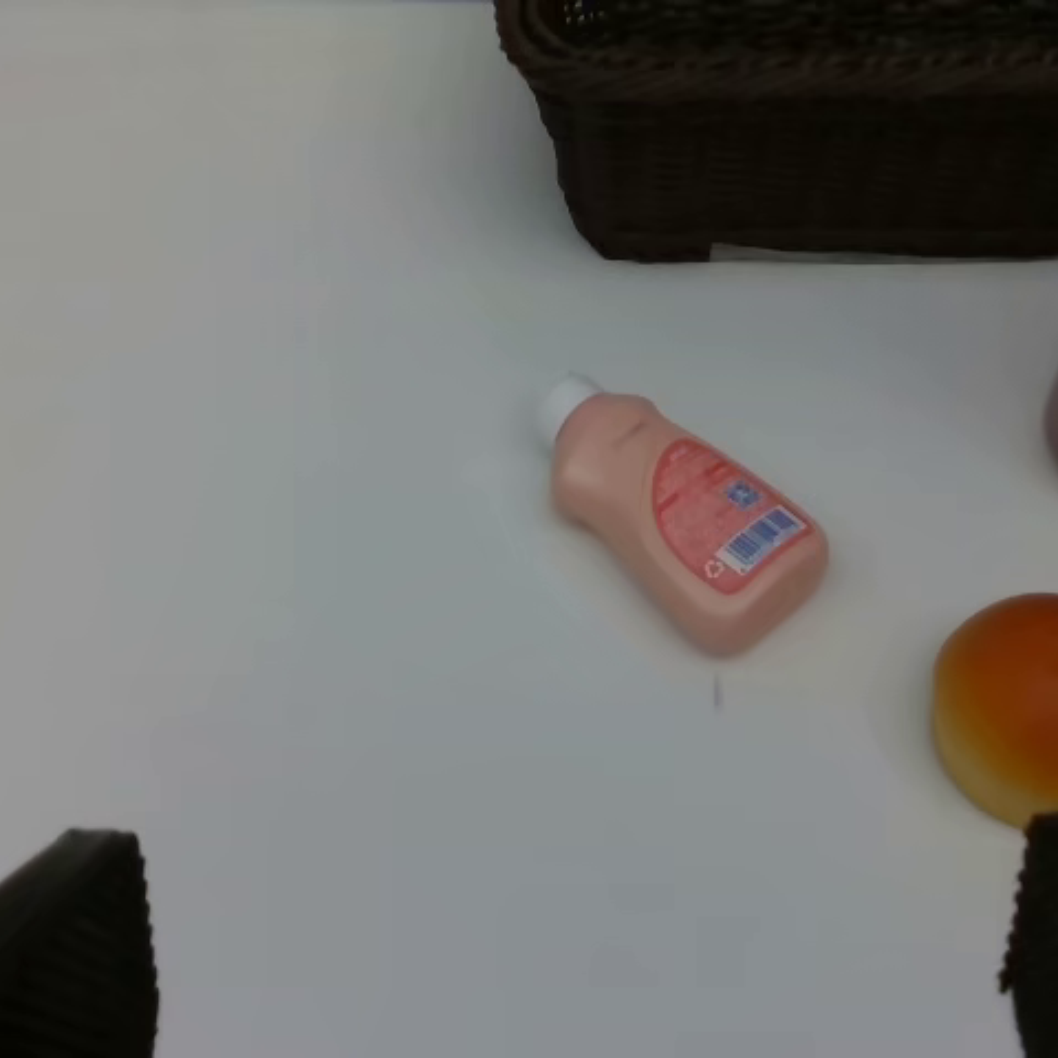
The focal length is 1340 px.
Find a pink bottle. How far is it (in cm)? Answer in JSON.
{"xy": [686, 510], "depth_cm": 41.8}
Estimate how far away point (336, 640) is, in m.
0.427
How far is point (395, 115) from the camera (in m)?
0.584
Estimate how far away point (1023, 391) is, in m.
0.489
